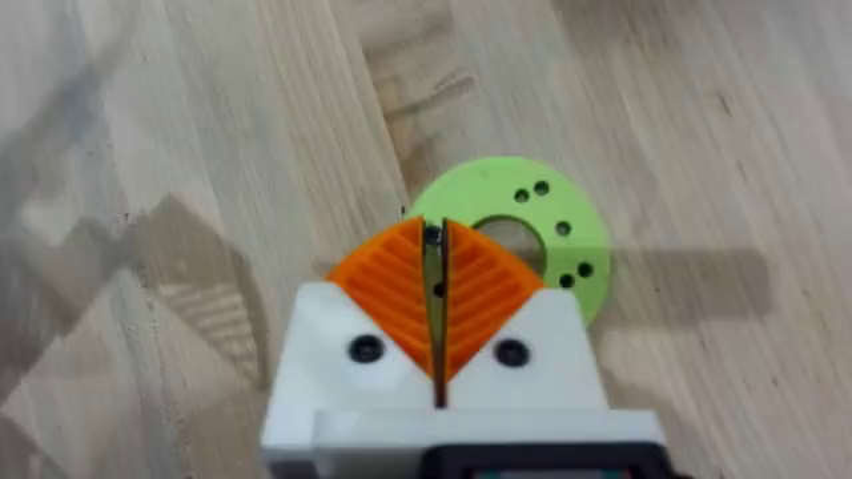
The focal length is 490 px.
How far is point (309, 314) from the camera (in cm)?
14.6
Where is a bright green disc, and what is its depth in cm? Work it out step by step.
Pixel: (503, 186)
Edge pixels: (447, 172), (609, 269)
Span in pixels = √((609 - 447)² + (269 - 172)²) = 189 px
True span ≈ 7.8 cm
Distance = focal length × true span / span in pixels = 490 × 7.8 / 189 = 20.2 cm
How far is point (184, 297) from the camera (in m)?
0.236
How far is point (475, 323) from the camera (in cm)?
15.0
